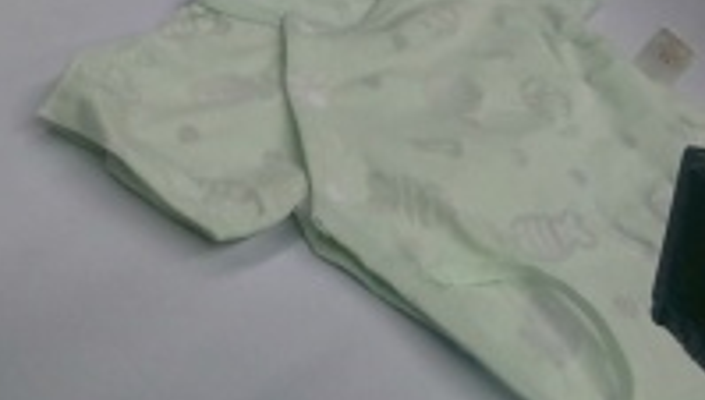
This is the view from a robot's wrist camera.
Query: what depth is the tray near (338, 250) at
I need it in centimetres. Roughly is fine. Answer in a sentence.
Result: I can't find the tray in this picture.
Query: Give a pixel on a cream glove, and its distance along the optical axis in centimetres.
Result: I'd need a view that shows the cream glove, and this one doesn't.
